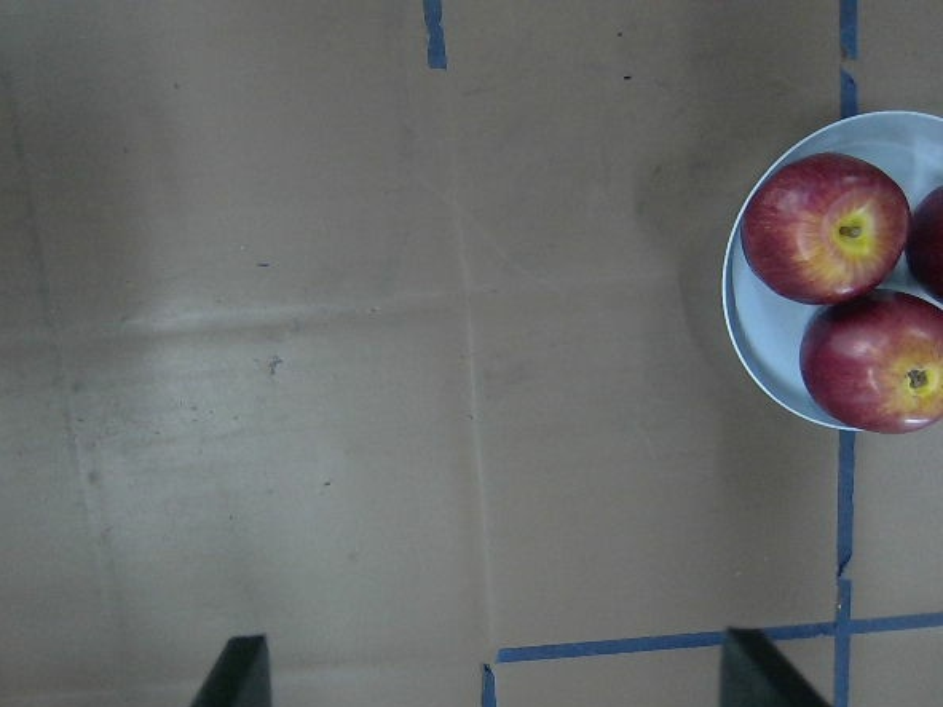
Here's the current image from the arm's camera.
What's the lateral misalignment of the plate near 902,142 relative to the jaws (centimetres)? Right: 25.6 centimetres.
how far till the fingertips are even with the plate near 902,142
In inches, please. 11.3 inches.
